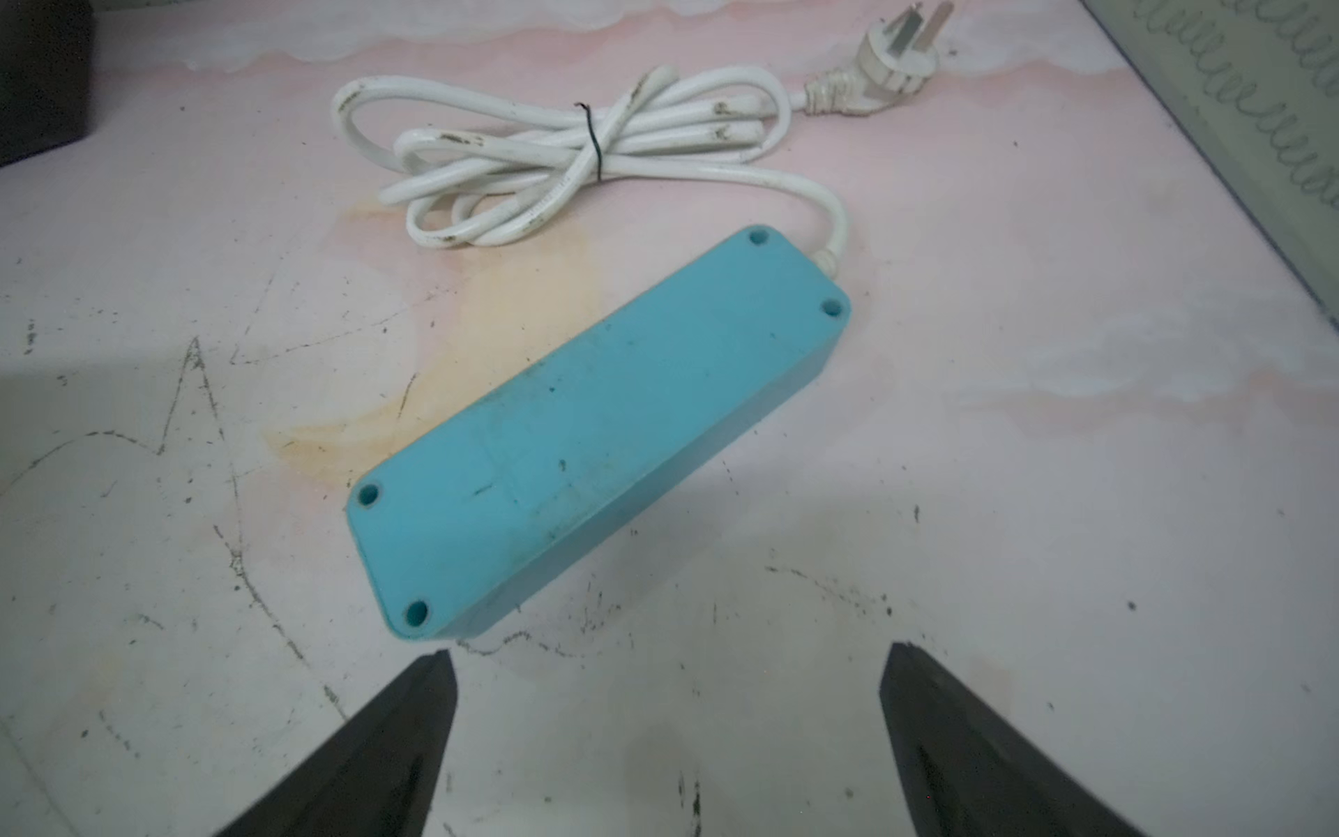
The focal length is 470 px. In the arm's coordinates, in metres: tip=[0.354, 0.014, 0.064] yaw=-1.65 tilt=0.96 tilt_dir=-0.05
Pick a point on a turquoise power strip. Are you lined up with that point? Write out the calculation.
Turquoise power strip: at (600, 428)
Spot straight below the gripper: (671, 679)
Offset right in the picture ≈ -0.020 m
Offset up in the picture ≈ 0.061 m
Picture right, in the arm's axes = (cos(yaw), sin(yaw)) = (cos(-1.65), sin(-1.65)) = (-0.079, -0.997)
Picture up, in the arm's axes = (-sin(yaw), cos(yaw)) = (0.997, -0.079)
Move = offset right × picture right + offset up × picture up = -0.020 × (-0.079, -0.997) + 0.061 × (0.997, -0.079) = (0.062, 0.015) m
Goal = tip + move = (0.354, 0.014) + (0.062, 0.015) = (0.416, 0.029) m
Distance to move = √(0.062² + 0.015²) = 0.064 m
Lined up (within 0.02 m)? 0.064 ≥ 0.02, so no
